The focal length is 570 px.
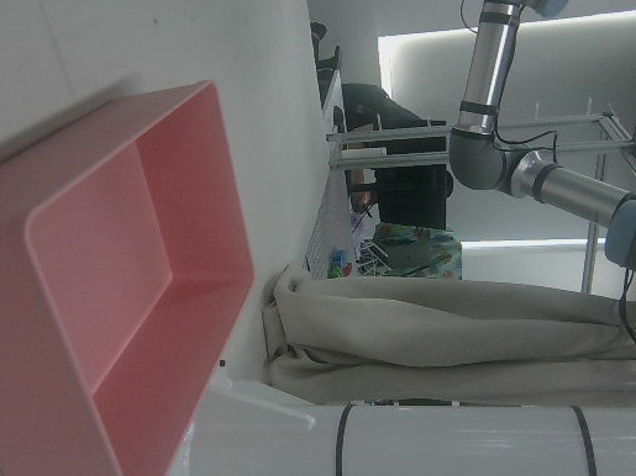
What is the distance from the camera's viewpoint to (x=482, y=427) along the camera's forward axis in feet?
2.082

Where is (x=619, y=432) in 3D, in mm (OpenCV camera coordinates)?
(317, 205, 603)

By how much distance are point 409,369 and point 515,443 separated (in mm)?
404

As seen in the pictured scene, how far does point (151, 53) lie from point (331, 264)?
119.3cm

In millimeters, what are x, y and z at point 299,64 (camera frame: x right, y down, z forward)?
(-47, -440, 1429)

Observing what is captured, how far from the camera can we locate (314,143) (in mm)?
1593

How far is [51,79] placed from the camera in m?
0.473

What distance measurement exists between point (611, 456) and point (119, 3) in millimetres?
689

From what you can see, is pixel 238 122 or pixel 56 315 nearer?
pixel 56 315

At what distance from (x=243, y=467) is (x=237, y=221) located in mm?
281

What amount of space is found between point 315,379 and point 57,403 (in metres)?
0.710

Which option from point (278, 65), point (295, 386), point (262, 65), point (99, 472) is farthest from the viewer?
point (278, 65)

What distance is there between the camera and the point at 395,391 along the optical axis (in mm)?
1004

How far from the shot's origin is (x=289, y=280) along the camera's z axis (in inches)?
43.89

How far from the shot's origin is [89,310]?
0.516 metres

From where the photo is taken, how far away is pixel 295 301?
100.1cm

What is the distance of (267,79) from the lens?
3.720 feet

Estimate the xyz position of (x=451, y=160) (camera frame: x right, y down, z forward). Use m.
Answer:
(0.305, -0.177, 1.293)

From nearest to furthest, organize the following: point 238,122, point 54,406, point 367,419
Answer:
point 54,406 → point 367,419 → point 238,122

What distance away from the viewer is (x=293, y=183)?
1319 mm

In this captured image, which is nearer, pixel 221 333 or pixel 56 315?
pixel 56 315

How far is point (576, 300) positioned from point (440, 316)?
0.256m

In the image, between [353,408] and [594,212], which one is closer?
[353,408]
